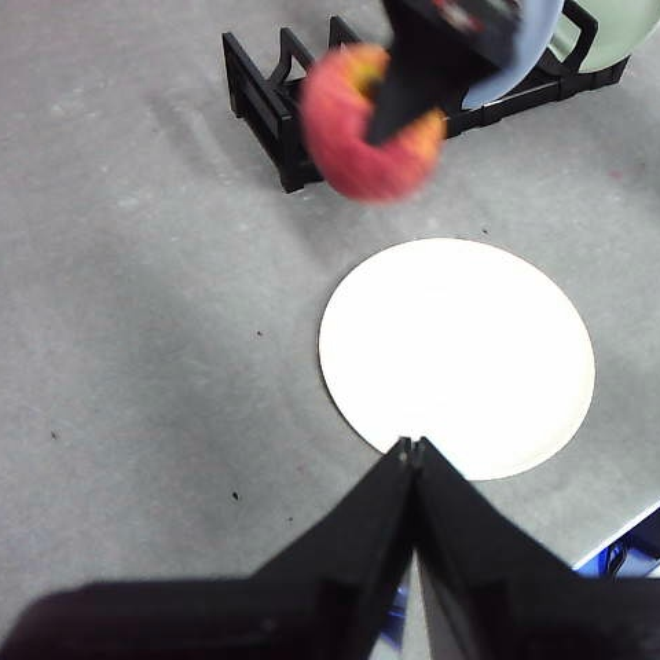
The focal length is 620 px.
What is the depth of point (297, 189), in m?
0.551
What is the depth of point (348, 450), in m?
0.427
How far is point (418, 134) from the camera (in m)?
0.325
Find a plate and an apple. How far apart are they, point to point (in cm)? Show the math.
Plate: at (458, 358), depth ≈ 47.0 cm
Apple: at (360, 123), depth ≈ 31.6 cm
Gap in the image plane ≈ 14.0 cm
Depth gap = 47.0 − 31.6 = 15.4 cm
Straight-line distance = √(gap in the image plane² + depth gap²) = √(14.0² + 15.4²) = 20.8 cm
